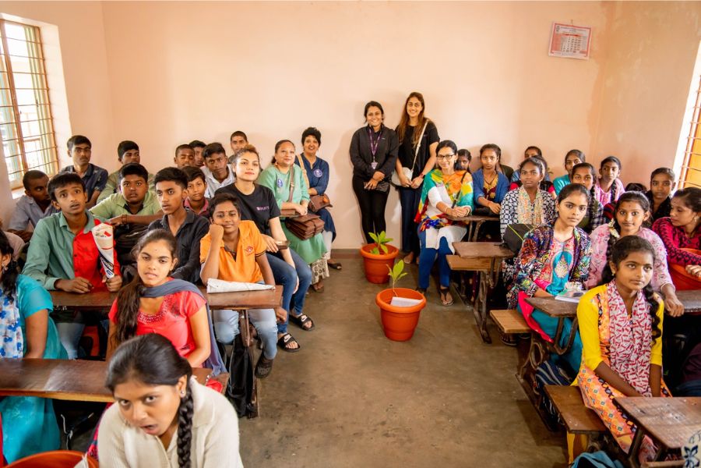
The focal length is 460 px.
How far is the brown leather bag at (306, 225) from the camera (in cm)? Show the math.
Edges: (286, 228), (323, 221)
True span ≈ 34.3 cm
Span in the image = √((323 − 286)² + (228 − 221)²) = 38 px
Distance = focal length × true span ÷ span in the image = 460 × 34.3 ÷ 38 = 415.2 cm
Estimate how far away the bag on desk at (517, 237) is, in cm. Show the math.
Edges: (531, 225), (513, 253)
True span ≈ 26.8 cm
Span in the image = √((531 − 513)² + (253 − 225)²) = 33 px
Distance = focal length × true span ÷ span in the image = 460 × 26.8 ÷ 33 = 373.6 cm
